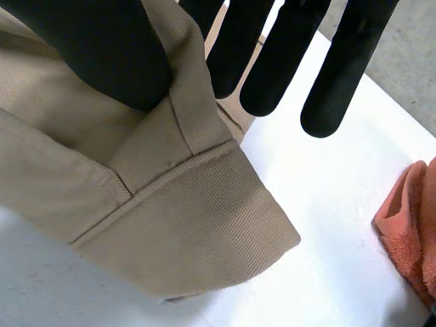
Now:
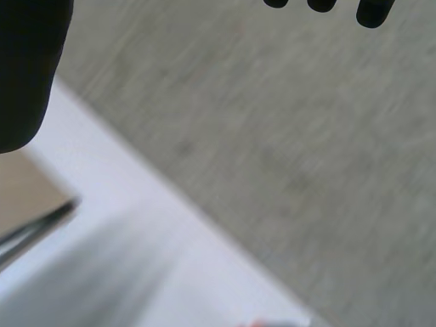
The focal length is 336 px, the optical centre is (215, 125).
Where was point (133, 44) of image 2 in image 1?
out of view
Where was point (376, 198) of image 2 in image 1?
out of view
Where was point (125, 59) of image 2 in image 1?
out of view
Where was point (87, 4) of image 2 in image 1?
out of view
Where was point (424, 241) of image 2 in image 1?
out of view
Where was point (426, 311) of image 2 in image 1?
out of view
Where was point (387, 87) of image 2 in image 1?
out of view
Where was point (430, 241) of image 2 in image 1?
out of view
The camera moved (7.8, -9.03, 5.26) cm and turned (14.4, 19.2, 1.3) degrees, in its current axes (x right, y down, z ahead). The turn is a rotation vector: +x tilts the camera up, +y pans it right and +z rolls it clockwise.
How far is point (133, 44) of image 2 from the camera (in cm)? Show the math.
Same point in image 1: out of view, so can't triangulate
Depth ~ 58.9 cm
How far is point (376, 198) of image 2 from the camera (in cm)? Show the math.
Same point in image 1: out of view, so can't triangulate
Depth ~ 48.6 cm
